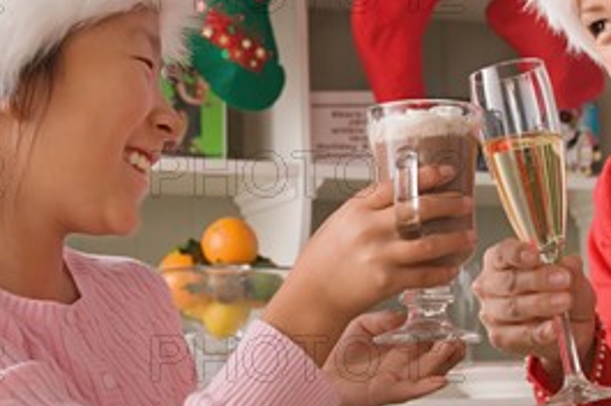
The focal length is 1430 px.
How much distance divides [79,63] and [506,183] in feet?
1.18

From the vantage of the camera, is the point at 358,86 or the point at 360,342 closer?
the point at 360,342

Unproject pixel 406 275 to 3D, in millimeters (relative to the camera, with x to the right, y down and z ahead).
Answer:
(66, 47, 926)

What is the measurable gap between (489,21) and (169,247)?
72 cm

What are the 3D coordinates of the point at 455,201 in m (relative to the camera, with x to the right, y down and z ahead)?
(0.10, 0.00, 0.97)

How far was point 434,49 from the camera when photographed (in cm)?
282

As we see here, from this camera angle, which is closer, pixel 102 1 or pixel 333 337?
pixel 333 337

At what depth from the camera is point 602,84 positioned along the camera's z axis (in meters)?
2.66

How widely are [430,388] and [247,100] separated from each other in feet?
4.31

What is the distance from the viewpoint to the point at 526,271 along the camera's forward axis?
111 centimetres

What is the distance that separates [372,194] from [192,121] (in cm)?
151

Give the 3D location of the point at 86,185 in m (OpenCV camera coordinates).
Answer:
(-0.17, -0.01, 1.14)

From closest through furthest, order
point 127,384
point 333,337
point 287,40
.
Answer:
1. point 333,337
2. point 127,384
3. point 287,40

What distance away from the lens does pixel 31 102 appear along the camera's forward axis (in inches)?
45.9

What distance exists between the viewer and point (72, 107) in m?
1.15

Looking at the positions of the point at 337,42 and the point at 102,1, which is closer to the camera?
the point at 102,1

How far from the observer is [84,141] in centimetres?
113

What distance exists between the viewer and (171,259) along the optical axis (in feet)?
7.66

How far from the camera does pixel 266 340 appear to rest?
2.96 ft

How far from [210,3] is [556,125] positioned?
1.27m

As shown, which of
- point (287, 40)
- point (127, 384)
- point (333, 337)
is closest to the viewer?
point (333, 337)

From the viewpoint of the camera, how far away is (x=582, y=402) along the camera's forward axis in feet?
3.53

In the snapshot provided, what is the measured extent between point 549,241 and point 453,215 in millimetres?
208
